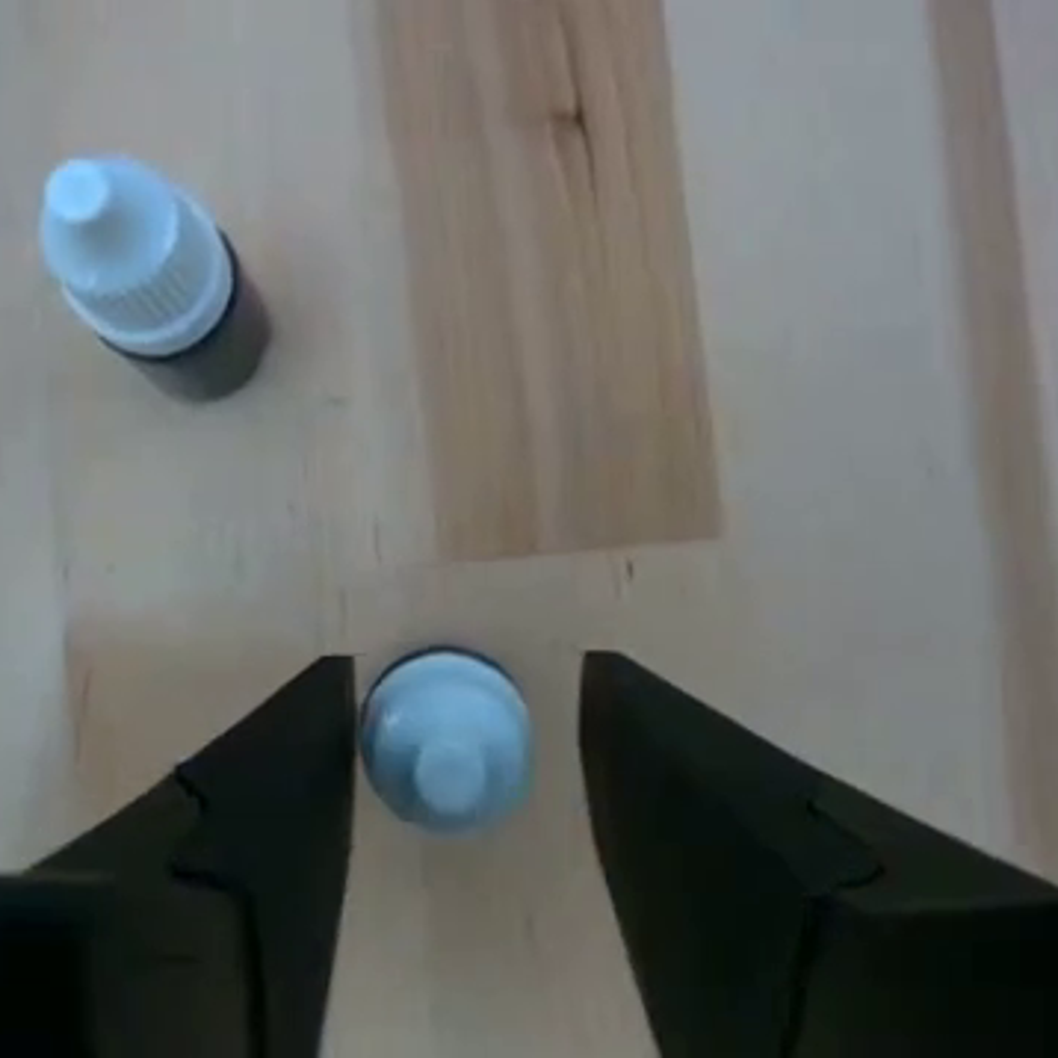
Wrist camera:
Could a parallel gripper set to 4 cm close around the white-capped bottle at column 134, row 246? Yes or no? yes
